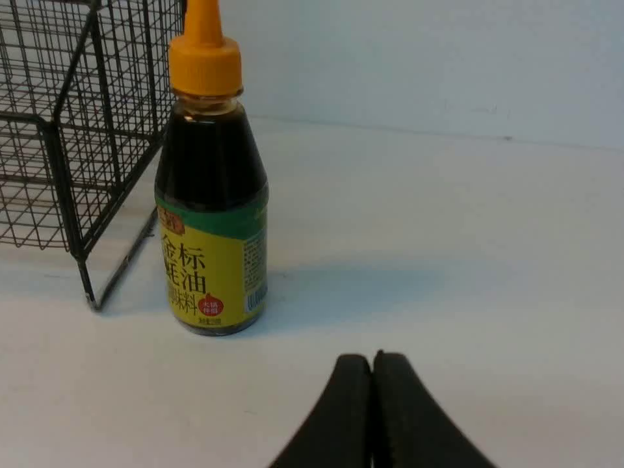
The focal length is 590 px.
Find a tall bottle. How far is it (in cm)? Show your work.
Location: (212, 182)
Endpoints: (158, 167), (263, 167)
Size in pixels = 263 - 158 = 105 px
Real size ≈ 5.0 cm
Distance from the camera = focal length × real size / size in pixels = 590 × 5.0 / 105 = 28.1 cm
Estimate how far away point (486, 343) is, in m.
0.354
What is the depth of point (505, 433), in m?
0.301
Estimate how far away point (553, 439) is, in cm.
30.2
